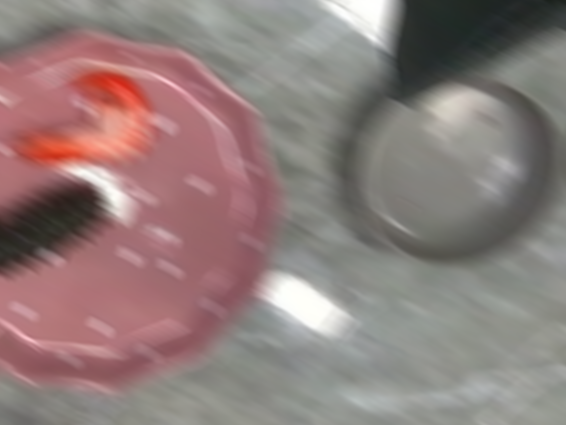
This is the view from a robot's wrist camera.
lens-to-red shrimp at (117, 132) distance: 16.7 inches
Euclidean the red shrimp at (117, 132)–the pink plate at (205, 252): 3.5 inches
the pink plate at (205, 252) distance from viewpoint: 18.6 inches
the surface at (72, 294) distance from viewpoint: 17.8 inches
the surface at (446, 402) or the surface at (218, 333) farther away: the surface at (446, 402)
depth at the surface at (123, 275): 18.0 inches
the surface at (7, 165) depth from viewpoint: 16.5 inches
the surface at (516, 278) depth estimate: 22.1 inches
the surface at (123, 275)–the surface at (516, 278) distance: 10.0 inches
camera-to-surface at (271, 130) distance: 18.7 inches
